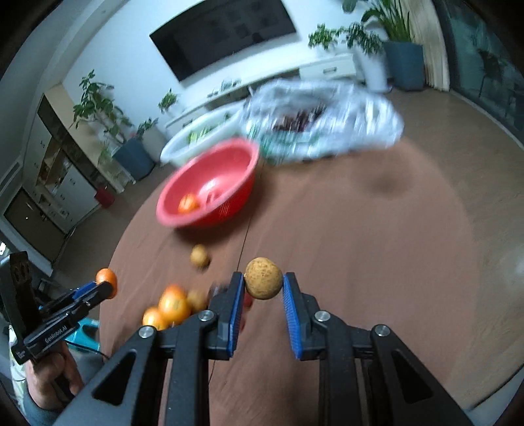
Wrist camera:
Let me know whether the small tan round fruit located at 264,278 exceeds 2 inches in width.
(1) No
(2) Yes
1
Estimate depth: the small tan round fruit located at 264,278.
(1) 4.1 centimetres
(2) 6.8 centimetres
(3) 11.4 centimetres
3
